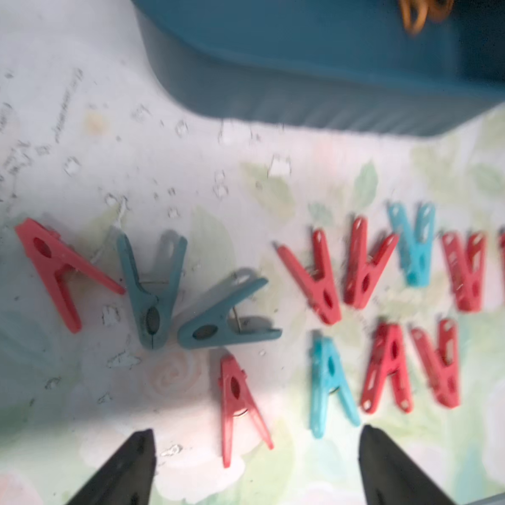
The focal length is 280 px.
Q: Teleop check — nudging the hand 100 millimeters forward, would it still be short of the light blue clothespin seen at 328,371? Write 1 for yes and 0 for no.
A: 0
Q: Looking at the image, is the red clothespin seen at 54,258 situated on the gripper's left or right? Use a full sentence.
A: With respect to the fingers, the red clothespin seen at 54,258 is located on the left.
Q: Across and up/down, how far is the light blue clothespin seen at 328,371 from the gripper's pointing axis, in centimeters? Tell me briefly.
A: Go 4.4 centimeters to the right and 4.1 centimeters down.
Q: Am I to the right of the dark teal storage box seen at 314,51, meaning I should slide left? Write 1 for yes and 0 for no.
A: 0
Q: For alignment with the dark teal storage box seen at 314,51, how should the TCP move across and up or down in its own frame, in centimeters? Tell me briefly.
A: Shift 3.9 centimeters to the right and 12.4 centimeters up.
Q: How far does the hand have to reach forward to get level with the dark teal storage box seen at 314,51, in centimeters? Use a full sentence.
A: Depth-wise, along the approach, the dark teal storage box seen at 314,51 lies in front of the fingers by 17.0 centimeters.
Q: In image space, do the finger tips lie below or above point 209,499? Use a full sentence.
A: In the image, the finger tips are above point 209,499.
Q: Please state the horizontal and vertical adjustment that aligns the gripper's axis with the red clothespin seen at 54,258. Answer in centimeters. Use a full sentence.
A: It's 9.9 centimeters to the left and 3.0 centimeters up in the gripper's frame.
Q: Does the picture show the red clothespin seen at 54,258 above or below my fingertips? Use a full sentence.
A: The red clothespin seen at 54,258 appears above the fingertips in the picture.
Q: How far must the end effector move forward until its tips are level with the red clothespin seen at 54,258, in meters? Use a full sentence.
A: The approach depth from the fingertips to the red clothespin seen at 54,258 is about 0.065 meters.
